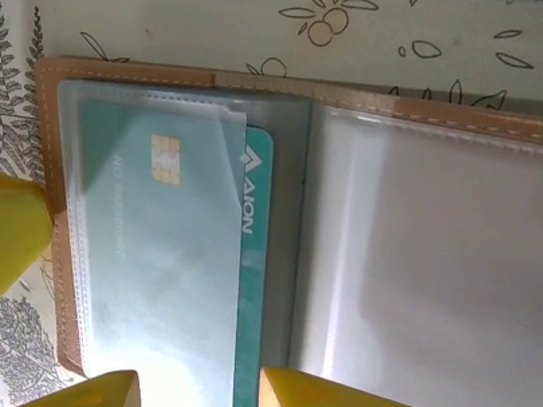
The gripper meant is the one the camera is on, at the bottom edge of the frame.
> What forward distance along the tool axis separates the fingertips from the teal credit card at (258, 158)? Use a full sentence.
The forward offset of the teal credit card at (258, 158) from the gripper's fingertips along the gripper's axis is 1.1 inches.
> I need to line up with the teal credit card at (258, 158). How far sideways? Use a full sentence.
In the left-right direction, the teal credit card at (258, 158) is displaced from the claw by 0.5 inches to the right.
